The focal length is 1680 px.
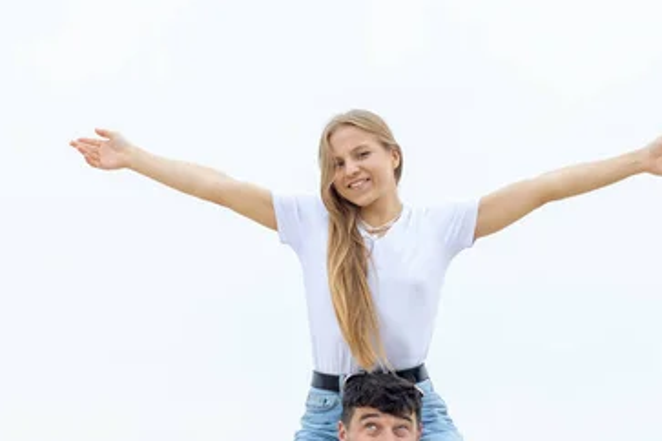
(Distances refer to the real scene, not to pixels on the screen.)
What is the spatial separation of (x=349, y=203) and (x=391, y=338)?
81cm

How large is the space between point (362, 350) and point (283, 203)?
3.47 ft

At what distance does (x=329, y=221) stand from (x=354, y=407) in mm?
1103

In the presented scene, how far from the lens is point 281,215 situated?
376 inches

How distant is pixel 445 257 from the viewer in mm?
9393

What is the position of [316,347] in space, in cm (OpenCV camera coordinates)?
(-8, 70, 933)

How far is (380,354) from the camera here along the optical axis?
909cm

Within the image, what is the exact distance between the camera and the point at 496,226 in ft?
30.9

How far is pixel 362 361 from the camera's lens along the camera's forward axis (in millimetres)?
9050

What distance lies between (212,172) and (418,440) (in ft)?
6.39

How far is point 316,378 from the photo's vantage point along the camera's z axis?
9333mm

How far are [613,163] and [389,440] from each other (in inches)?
77.6

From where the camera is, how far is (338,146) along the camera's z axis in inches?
362

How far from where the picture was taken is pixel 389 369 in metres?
9.10

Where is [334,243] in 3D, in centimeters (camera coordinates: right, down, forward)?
(2, 13, 925)

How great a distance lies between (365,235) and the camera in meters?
9.33

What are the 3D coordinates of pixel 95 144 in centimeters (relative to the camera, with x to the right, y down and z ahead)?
(-139, -45, 995)

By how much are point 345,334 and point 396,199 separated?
90 centimetres
